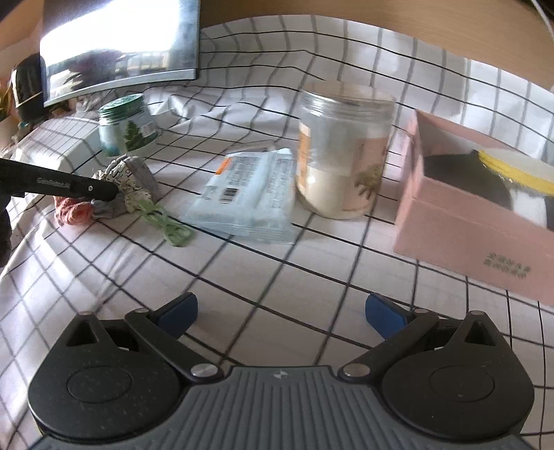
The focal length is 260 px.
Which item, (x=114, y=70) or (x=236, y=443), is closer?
(x=236, y=443)

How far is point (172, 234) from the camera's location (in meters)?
0.199

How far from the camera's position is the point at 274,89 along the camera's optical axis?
1.062 ft

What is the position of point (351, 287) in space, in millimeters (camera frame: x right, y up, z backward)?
(47, -36, -168)

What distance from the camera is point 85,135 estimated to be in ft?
0.959

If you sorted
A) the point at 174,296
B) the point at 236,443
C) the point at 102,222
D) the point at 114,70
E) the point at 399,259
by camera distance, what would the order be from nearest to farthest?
the point at 236,443, the point at 174,296, the point at 399,259, the point at 102,222, the point at 114,70

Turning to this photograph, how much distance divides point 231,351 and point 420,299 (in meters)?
0.130

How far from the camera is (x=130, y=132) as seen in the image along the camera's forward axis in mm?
268

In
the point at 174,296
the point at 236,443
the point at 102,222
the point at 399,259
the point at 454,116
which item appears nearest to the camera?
the point at 236,443

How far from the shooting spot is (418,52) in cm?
23.3

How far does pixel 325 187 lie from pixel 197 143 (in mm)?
219

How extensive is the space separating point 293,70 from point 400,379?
1.254 feet

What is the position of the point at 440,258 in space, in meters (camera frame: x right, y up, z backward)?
(0.123, -0.018, -0.172)

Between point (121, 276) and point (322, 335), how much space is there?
15.3 cm

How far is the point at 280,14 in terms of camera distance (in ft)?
0.954

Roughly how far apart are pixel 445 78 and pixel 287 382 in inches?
15.08

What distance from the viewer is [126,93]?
1.456 ft

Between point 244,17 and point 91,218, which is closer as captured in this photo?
point 91,218

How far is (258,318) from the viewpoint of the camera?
15.2 cm

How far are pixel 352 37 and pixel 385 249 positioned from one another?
0.282 meters

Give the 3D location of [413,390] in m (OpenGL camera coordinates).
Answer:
(0.029, -0.035, -0.044)

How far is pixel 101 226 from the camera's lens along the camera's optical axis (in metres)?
0.209

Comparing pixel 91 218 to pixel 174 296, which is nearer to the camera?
pixel 174 296
